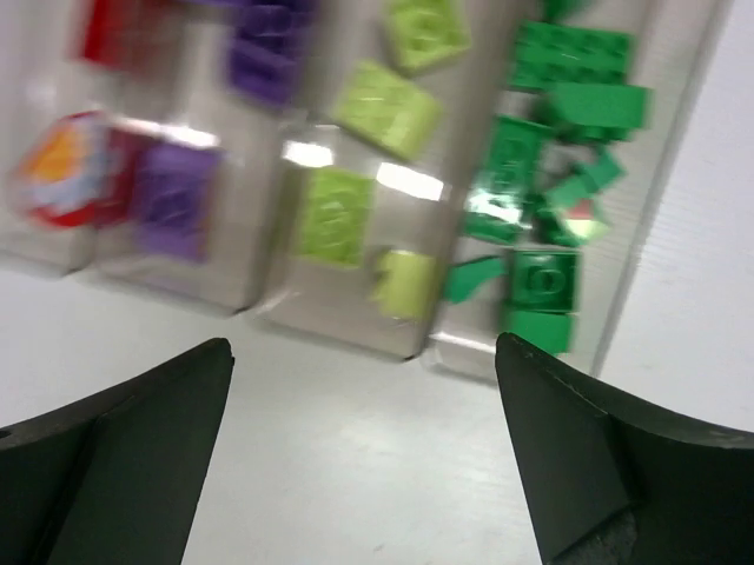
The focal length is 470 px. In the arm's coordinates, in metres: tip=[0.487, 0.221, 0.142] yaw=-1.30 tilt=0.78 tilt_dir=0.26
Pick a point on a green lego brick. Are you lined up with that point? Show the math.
Green lego brick: pixel (381, 106)
Going straight down, the gripper lands at: (369, 300)
Error right in the image: about 0.009 m
Error up in the image: about 0.099 m
Image right, in the arm's axes = (cos(yaw), sin(yaw)) = (cos(-1.30), sin(-1.30)) = (0.267, -0.964)
Image up, in the arm's axes = (-sin(yaw), cos(yaw)) = (0.964, 0.267)
Move = error right * image right + error up * image up = 0.009 * (0.267, -0.964) + 0.099 * (0.964, 0.267) = (0.098, 0.018) m
Goal = tip + move = (0.487, 0.221) + (0.098, 0.018) = (0.585, 0.239) m
Distance to move = sqrt(0.098^2 + 0.018^2) = 0.100 m
Lined up (within 0.02 m)? 0.100 >= 0.02, so no
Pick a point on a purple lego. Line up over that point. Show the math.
Purple lego: pixel (273, 28)
Going straight down, the gripper lands at: (369, 300)
Error right in the image: about -0.039 m
Error up in the image: about 0.129 m
Image right, in the arm's axes = (cos(yaw), sin(yaw)) = (cos(-1.30), sin(-1.30)) = (0.267, -0.964)
Image up, in the arm's axes = (-sin(yaw), cos(yaw)) = (0.964, 0.267)
Move = error right * image right + error up * image up = -0.039 * (0.267, -0.964) + 0.129 * (0.964, 0.267) = (0.114, 0.072) m
Goal = tip + move = (0.487, 0.221) + (0.114, 0.072) = (0.601, 0.293) m
Distance to move = sqrt(0.114^2 + 0.072^2) = 0.135 m
Lined up to begin with (within 0.02 m)? 0.135 >= 0.02, so no
